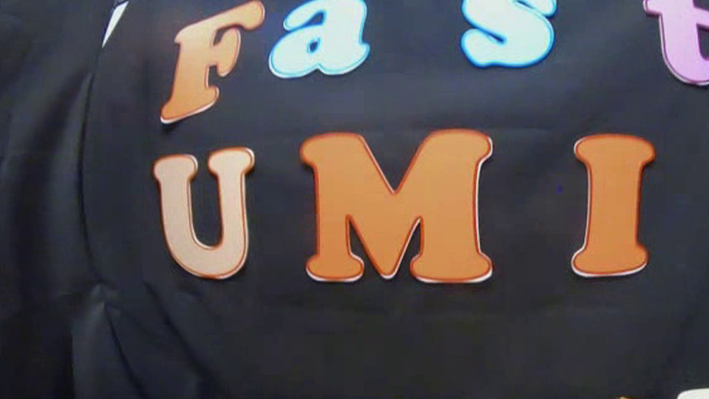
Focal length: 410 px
At what distance from the camera does the spot at 544,202 appear? A rough figure will do. Don't use digits. Answer: Sixty-seven centimetres.
How far into the scene is the spot at 471,86, counting from the camera? A rough figure will do. Don't use digits. Answer: Sixty-nine centimetres.
How far does the camera sit from the spot at 615,102? A rough figure will do. Don't use digits. Answer: Sixty-three centimetres.
does the spot at 446,207 sit further than 50 centimetres away from the lens
Answer yes or no. Answer: Yes.
The spot at 529,218 — depth? A rough figure will do. Don't use digits. Answer: Sixty-seven centimetres.
How far from the camera would you say the spot at 634,140 is? A rough figure will do. Don't use digits. Answer: Sixty-two centimetres.
